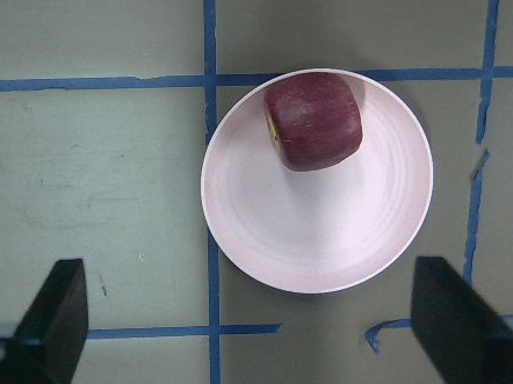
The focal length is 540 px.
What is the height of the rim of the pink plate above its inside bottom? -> 22 mm
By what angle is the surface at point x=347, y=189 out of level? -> 1 deg
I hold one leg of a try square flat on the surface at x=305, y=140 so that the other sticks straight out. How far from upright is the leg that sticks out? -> 9 deg
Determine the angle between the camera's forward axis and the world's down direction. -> 19 deg
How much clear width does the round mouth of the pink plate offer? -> 188 mm
